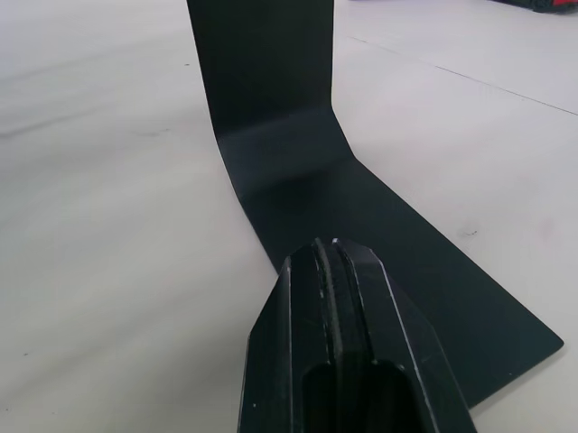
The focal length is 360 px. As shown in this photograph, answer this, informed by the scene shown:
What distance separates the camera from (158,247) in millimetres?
122

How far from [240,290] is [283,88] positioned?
7.8 centimetres

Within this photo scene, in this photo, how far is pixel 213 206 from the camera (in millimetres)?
137

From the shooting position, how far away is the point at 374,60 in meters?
0.230

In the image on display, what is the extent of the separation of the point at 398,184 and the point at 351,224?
34mm

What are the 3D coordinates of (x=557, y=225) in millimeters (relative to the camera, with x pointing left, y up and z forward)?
(-92, -4, 120)

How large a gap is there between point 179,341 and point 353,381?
5.6 cm

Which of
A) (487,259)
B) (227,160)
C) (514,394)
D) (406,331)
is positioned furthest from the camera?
(227,160)

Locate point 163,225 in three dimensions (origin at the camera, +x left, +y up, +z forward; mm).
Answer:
(46, -4, 130)

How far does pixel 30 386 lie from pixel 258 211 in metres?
0.081

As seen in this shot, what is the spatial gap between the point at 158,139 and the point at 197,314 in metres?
0.102

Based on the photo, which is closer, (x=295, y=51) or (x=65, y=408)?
(x=65, y=408)

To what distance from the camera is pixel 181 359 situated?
0.092m

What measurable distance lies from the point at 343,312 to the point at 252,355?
18mm

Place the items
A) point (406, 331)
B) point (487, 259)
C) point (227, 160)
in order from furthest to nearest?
point (227, 160) > point (487, 259) > point (406, 331)

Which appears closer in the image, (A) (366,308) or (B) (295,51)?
(A) (366,308)

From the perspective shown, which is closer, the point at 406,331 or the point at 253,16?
the point at 406,331

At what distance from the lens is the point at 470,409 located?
0.081 metres

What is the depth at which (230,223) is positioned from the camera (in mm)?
129

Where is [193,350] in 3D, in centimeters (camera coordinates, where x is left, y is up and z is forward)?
(2.5, -3.6, 9.4)

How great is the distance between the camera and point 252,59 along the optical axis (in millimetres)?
124

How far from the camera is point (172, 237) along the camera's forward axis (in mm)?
125

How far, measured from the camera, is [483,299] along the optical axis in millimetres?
102
